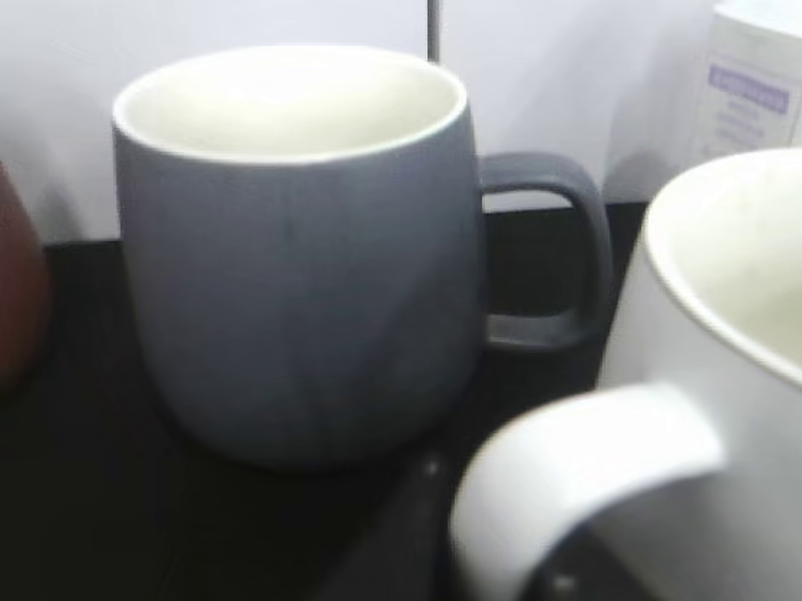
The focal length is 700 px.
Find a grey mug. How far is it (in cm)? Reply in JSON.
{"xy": [303, 258], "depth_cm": 14.3}
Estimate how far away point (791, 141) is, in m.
0.194
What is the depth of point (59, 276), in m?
0.248
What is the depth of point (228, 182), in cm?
13.5
